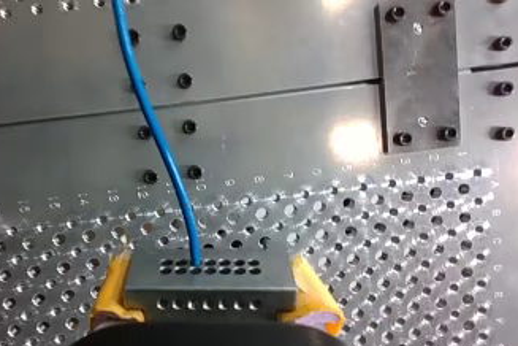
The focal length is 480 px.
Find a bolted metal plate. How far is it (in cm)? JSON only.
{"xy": [417, 75], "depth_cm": 31.5}
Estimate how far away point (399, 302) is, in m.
0.342
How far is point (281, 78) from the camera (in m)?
0.316
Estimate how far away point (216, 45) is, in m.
0.312
